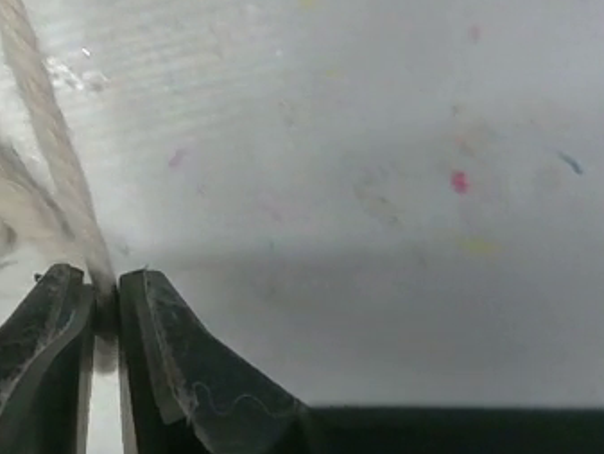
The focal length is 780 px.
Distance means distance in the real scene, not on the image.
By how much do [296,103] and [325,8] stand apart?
2.4cm

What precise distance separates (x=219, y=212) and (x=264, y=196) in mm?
12

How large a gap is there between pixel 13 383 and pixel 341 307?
0.127 metres

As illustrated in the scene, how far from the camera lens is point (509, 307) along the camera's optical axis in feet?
0.674

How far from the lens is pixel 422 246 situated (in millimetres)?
203

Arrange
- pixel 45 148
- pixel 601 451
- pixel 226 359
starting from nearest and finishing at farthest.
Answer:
pixel 601 451 → pixel 226 359 → pixel 45 148

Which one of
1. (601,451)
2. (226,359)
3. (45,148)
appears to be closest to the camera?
(601,451)

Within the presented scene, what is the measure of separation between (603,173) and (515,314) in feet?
0.128

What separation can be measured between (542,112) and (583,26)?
2.2cm

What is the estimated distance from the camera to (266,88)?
0.645ft

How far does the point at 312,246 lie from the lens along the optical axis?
201 mm

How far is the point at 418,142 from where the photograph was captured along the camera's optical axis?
20.0 cm

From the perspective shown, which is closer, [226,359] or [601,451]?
[601,451]

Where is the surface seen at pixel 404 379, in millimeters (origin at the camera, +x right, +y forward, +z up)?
(24, 206, -38)

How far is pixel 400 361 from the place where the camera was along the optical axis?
20.5cm

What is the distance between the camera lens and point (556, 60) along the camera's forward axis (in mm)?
200

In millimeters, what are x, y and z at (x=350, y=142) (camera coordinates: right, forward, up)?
(11, 199, 21)

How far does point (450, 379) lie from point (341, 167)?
5.8cm

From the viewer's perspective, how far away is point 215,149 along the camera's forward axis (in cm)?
19.7

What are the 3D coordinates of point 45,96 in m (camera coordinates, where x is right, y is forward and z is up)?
(-0.066, 0.192, 0.034)

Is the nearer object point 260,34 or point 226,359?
point 226,359

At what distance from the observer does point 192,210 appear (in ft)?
0.652

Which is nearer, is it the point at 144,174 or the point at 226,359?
the point at 226,359
